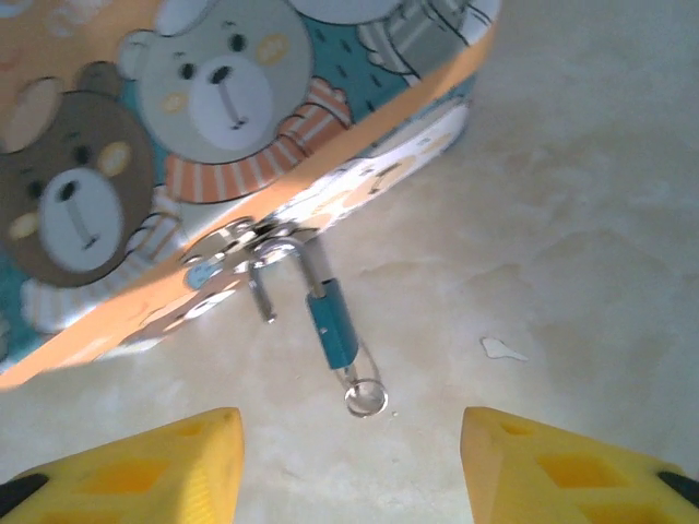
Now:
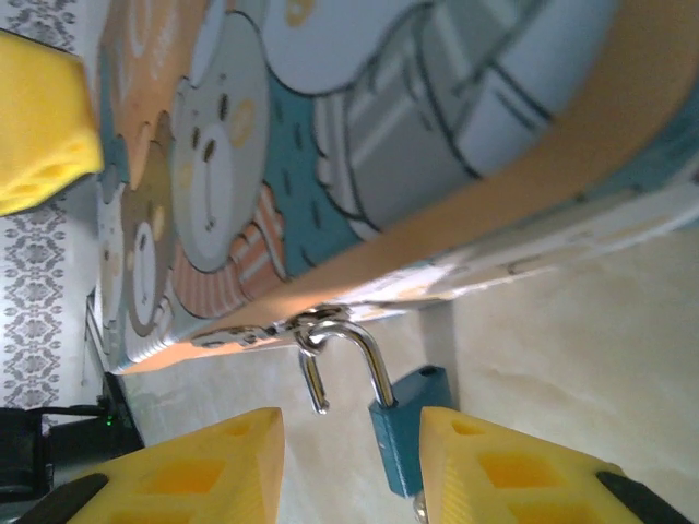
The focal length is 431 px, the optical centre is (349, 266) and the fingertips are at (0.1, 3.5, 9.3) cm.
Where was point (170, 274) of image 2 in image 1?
[162, 189]
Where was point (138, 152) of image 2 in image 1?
[20, 111]
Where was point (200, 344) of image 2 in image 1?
[183, 262]
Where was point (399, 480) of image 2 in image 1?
[340, 357]
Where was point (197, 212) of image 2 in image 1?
[210, 122]
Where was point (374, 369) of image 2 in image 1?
[307, 273]
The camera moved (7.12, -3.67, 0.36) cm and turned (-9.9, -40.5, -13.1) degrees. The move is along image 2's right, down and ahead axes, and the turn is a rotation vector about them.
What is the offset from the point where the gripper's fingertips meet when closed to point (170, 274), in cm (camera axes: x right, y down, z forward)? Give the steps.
Same point in image 1: (162, 189)
Lens distortion: small
Without the rotation = (162, 189) rotated by (9.9, 40.5, 13.1) degrees = (511, 104)
Parallax in x = 511 - 170 = 341 px
Pixels from centre = 511 - 349 = 162 px
Depth = (focal length · move right - pixels from centre · move ahead) / parallax = (431 · 7.12 - 162 · 0.36) / 341 = (3068.72 - 58.32) / 341 = 3010.4 / 341 = 8.8 cm
Right of the camera = (x - centre x) · depth / focal length = (170 - 349) · 8.8 / 431 = -3.7 cm
Down from the camera = (y - centre y) · depth / focal length = (274 - 266) · 8.8 / 431 = 0.2 cm
Offset = (right, down, depth) - fingertips = (-3.7, 0.2, 8.8) - (0.1, 3.5, 9.3) = (-3.8, -3.3, -0.5) cm
If I closed now, would that point be between the fingertips? no
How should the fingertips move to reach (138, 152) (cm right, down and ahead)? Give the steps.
Same point in image 1: (20, 111)
Lens distortion: small
Without the rotation = (20, 111) rotated by (9.9, 40.5, 13.1) degrees = (406, 28)
Parallax in x = 406 - 138 = 268 px
Pixels from centre = 406 - 349 = 57 px
Depth = (focal length · move right - pixels from centre · move ahead) / parallax = (431 · 7.12 - 57 · 0.36) / 268 = (3068.72 - 20.52) / 268 = 3048.2 / 268 = 11.4 cm
Right of the camera = (x - centre x) · depth / focal length = (138 - 349) · 11.4 / 431 = -5.6 cm
Down from the camera = (y - centre y) · depth / focal length = (152 - 266) · 11.4 / 431 = -3.0 cm
Offset = (right, down, depth) - fingertips = (-5.6, -3.0, 11.4) - (0.1, 3.5, 9.3) = (-5.7, -6.5, 2.1) cm
If I closed now, would that point be between the fingertips? no
